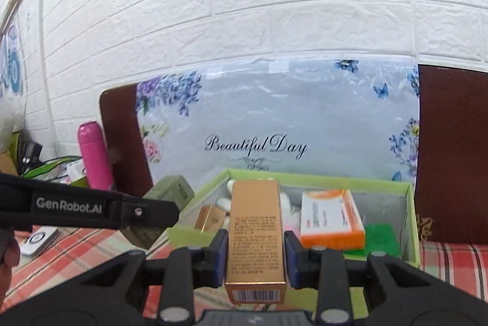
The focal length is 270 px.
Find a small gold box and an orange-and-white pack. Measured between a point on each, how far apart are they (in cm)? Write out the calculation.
Small gold box: at (210, 218), depth ≈ 34.6 cm
Orange-and-white pack: at (329, 215), depth ≈ 29.5 cm
Difference in the image plane ≈ 14.2 cm
Depth difference = 34.6 − 29.5 = 5.1 cm
Straight-line distance = √(difference in the image plane² + depth difference²) = √(14.2² + 5.1²) = 15.1 cm
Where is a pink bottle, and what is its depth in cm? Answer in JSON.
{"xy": [94, 156], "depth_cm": 53.7}
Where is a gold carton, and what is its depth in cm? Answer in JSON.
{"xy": [256, 240], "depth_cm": 12.8}
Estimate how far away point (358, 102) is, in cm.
32.3
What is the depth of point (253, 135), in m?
0.407
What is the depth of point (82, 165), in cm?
62.9
